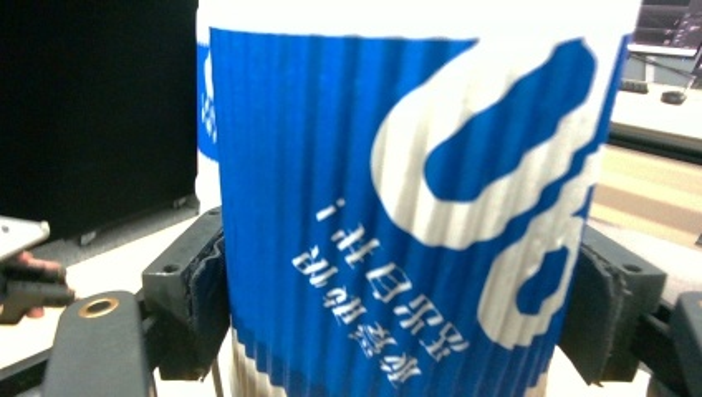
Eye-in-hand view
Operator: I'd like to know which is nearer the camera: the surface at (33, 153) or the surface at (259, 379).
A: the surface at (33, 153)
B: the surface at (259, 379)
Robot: B: the surface at (259, 379)
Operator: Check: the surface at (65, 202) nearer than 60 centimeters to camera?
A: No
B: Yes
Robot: A: No
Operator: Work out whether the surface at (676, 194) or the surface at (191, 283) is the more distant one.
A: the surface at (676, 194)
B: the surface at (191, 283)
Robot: A: the surface at (676, 194)
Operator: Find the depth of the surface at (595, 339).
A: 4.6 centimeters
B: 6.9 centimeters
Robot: B: 6.9 centimeters
